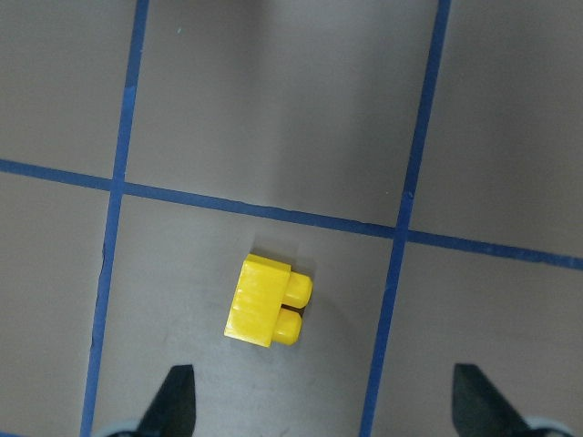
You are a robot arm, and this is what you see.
[INFO] line length the surface at column 474, row 184 to the yellow brick at column 267, row 313: 19.6 cm.
[INFO] the yellow brick at column 267, row 313 range from camera: 32.5 cm.
[INFO] the surface at column 550, row 46 observed depth: 33.4 cm.
[INFO] straight-line distance the surface at column 368, row 398 to the surface at column 550, row 46: 32.3 cm.
[INFO] the surface at column 474, row 184 camera range: 34.4 cm.
[INFO] range to the surface at column 395, row 169: 34.4 cm.
[INFO] the surface at column 83, row 62 to the surface at column 1, row 374 dist: 27.8 cm.
